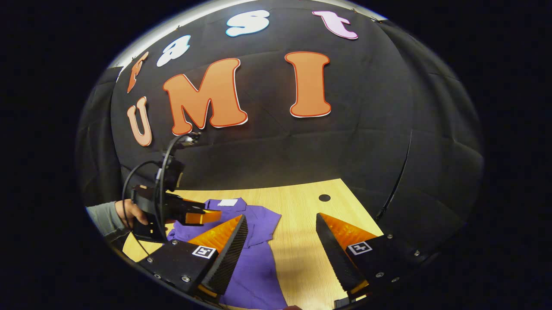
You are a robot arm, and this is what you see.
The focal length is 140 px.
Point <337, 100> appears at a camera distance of 48.2 centimetres.
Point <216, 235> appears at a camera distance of 9.9 centimetres.
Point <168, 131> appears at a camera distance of 50.9 centimetres.
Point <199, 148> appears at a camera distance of 57.8 centimetres.
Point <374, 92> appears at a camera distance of 44.3 centimetres.
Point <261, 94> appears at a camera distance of 46.3 centimetres.
